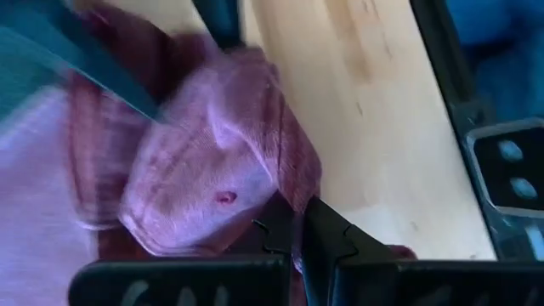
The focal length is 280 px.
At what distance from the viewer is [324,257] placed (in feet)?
0.23

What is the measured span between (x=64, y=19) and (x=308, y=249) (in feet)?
0.33

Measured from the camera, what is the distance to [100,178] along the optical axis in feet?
0.39

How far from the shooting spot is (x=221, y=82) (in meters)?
0.10

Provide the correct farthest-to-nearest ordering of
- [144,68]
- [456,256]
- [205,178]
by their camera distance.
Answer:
[456,256], [144,68], [205,178]

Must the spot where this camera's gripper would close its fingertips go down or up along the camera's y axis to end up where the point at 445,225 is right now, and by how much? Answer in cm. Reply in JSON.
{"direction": "down", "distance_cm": 2.1}

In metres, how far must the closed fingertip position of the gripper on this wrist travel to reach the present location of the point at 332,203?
0.05

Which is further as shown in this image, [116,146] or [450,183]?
[450,183]

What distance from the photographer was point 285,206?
86 mm

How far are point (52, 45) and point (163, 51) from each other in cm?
6.0

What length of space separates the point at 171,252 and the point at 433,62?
17.8 cm

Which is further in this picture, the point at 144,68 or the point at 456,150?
the point at 456,150

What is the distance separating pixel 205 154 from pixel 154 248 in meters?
0.05

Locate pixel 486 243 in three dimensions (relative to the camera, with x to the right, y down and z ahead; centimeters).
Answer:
(12.1, 5.0, 15.5)

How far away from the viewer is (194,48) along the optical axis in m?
0.14

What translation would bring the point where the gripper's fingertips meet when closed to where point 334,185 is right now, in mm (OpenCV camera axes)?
(25, -2, 49)

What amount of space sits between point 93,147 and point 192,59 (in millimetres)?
59

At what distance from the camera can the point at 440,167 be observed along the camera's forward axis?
0.16 meters

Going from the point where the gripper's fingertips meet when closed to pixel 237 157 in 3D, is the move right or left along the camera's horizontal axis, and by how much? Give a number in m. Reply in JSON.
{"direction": "left", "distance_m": 0.023}

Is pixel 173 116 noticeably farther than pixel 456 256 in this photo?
No

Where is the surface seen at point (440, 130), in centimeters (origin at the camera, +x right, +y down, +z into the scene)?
(9.9, -1.5, 16.3)

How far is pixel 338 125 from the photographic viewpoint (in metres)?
0.16

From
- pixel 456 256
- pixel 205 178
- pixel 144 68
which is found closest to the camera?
pixel 205 178

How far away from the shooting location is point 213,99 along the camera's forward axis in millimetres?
102

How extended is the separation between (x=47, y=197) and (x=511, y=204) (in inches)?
8.91

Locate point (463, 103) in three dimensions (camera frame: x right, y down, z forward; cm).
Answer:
(11.3, -3.1, 16.2)

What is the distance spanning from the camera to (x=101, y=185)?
11.8 centimetres
